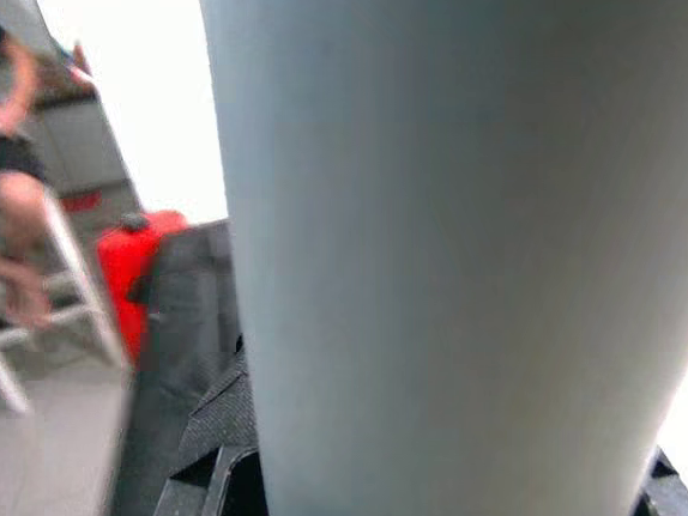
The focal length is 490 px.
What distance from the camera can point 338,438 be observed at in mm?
54

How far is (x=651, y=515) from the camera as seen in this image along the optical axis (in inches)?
2.41

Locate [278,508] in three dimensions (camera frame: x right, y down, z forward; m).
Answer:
(-0.008, 0.033, 0.064)

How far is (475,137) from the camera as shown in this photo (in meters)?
0.037

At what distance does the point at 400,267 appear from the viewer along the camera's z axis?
0.140 ft

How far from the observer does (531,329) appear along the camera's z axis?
0.043m

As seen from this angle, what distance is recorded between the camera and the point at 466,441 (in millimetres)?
50

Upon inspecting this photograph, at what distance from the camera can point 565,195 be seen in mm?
39

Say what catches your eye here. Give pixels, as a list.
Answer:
- person [4, 196]

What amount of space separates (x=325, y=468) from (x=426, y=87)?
4.3 cm

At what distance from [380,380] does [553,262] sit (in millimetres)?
20

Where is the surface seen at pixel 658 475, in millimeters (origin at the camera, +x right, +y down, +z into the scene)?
(42, 29, 64)

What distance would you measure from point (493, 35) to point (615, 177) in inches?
0.59

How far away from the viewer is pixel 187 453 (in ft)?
0.222

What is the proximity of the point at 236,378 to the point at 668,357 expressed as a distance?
60mm
